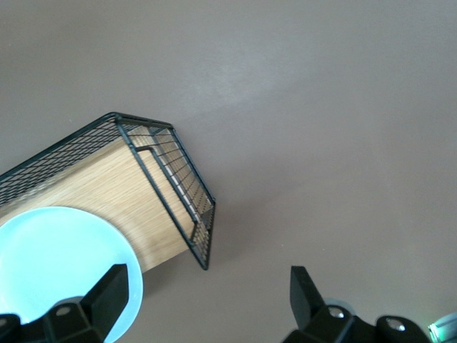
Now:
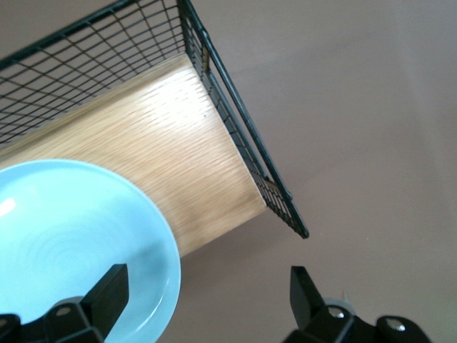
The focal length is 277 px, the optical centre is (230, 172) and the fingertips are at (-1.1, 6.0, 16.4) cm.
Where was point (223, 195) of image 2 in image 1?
[175, 227]
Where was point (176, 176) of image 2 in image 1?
[140, 214]
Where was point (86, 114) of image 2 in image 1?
[76, 171]
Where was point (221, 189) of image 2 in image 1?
[172, 223]
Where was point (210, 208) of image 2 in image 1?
[165, 236]
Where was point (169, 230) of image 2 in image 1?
[133, 253]
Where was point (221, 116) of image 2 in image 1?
[168, 172]
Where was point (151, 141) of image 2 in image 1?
[122, 189]
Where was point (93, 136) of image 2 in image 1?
[81, 187]
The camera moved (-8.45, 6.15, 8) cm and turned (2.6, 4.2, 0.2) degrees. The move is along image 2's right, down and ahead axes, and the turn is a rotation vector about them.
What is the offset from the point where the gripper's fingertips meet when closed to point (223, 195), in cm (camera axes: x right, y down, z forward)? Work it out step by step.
In image 1: (175, 227)
Lens distortion: small
With the camera's turn undone = (175, 227) rotated by (-2.6, -4.2, -0.2) degrees = (153, 242)
Disparity in x = 153 - 223 = -70 px
Pixels from centre = 153 - 230 = -77 px
Depth = (focal length * move right - pixels from centre * move ahead) / disparity = (277 * (-8.45) - (-77) * 8) / (-70) = (-2340.65 - (-616)) / (-70) = -1724.65 / (-70) = 24.6 cm
Right of the camera = (x - centre x) * depth / focal length = (223 - 230) * 24.6 / 277 = -0.6 cm
Down from the camera = (y - centre y) * depth / focal length = (195 - 172) * 24.6 / 277 = 2.0 cm
From the fingertips = (right, down, depth) - fingertips = (-0.6, 2.0, 24.6) - (-1.1, 6.0, 16.4) = (0.5, -4.0, 8.2) cm
Between the fingers? no
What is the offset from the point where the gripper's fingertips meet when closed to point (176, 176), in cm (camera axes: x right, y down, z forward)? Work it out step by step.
In image 1: (140, 214)
Lens distortion: small
With the camera's turn undone = (140, 214) rotated by (-2.6, -4.2, -0.2) degrees = (116, 229)
Disparity in x = 116 - 176 = -60 px
Pixels from centre = 116 - 230 = -114 px
Depth = (focal length * move right - pixels from centre * move ahead) / disparity = (277 * (-8.45) - (-114) * 8) / (-60) = (-2340.65 - (-912)) / (-60) = -1428.65 / (-60) = 23.8 cm
Right of the camera = (x - centre x) * depth / focal length = (176 - 230) * 23.8 / 277 = -4.6 cm
Down from the camera = (y - centre y) * depth / focal length = (176 - 172) * 23.8 / 277 = 0.3 cm
From the fingertips = (right, down, depth) - fingertips = (-4.6, 0.3, 23.8) - (-1.1, 6.0, 16.4) = (-3.5, -5.7, 7.4) cm
Between the fingers? no
